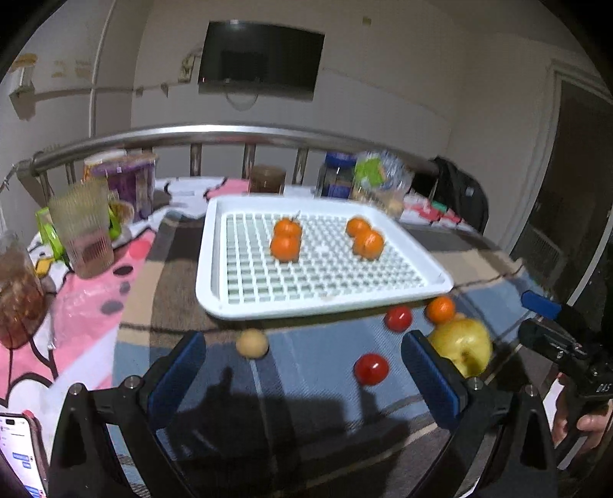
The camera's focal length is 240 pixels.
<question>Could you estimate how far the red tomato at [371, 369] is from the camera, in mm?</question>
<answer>174 mm.</answer>
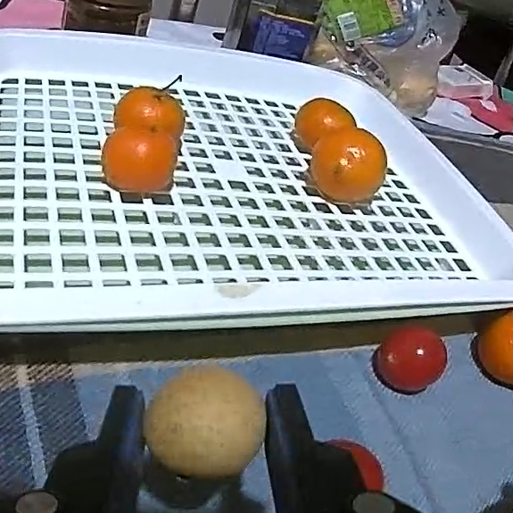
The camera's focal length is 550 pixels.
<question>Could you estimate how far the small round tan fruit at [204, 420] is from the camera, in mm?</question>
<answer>108 mm.</answer>
